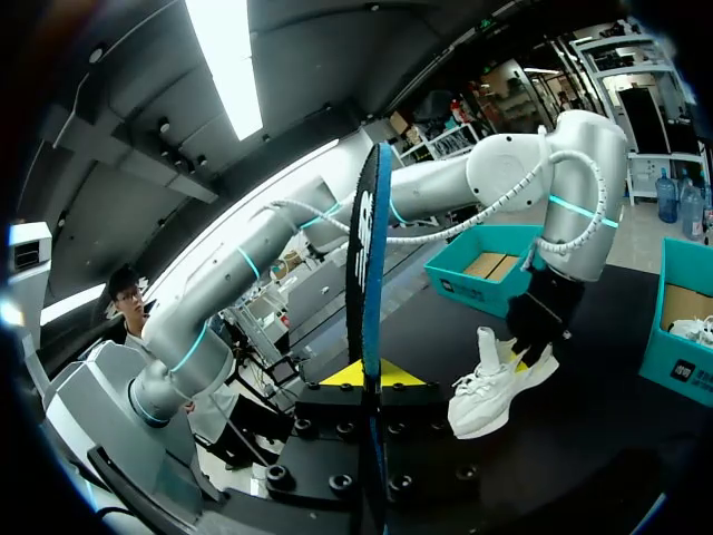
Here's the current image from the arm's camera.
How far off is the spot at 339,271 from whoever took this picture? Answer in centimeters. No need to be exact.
206

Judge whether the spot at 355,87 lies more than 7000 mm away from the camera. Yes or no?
no

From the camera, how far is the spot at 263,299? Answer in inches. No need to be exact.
158

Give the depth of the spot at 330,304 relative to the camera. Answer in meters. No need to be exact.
1.50

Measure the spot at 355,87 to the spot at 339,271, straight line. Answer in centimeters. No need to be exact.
433

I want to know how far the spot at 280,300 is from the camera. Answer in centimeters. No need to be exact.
420

